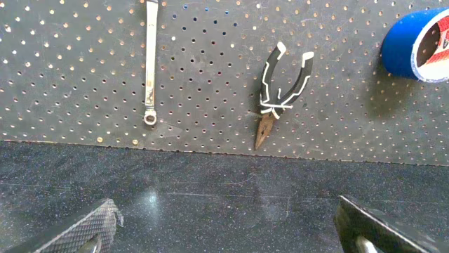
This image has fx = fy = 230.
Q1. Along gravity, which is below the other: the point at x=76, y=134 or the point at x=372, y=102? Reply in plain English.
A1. Of the point at x=76, y=134 and the point at x=372, y=102, the point at x=76, y=134 is lower.

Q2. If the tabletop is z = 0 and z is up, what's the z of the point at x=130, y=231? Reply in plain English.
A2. Measured up from the tabletop, the point at x=130, y=231 is at 0.0 inches.

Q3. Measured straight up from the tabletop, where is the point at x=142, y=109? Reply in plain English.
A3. The point at x=142, y=109 is 2.6 inches above the tabletop.

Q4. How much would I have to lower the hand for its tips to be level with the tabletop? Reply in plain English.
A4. To bring its tips level with the tabletop, the hand must descend 5.9 inches.

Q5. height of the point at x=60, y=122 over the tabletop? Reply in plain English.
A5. The point at x=60, y=122 is 1.4 inches above the tabletop.

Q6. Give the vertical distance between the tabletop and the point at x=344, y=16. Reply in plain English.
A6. Relative to the tabletop, the height of the point at x=344, y=16 is 8.7 inches.

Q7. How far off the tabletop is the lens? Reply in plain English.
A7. The lens's height over the tabletop is 9.0 inches.

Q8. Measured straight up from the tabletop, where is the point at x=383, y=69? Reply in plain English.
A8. The point at x=383, y=69 is 6.4 inches above the tabletop.

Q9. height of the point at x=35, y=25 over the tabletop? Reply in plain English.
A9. Relative to the tabletop, the height of the point at x=35, y=25 is 6.4 inches.

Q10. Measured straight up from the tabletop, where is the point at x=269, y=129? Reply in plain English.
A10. Measured up from the tabletop, the point at x=269, y=129 is at 2.1 inches.

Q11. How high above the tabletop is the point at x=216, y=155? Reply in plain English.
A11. The point at x=216, y=155 is 0.0 inches above the tabletop.

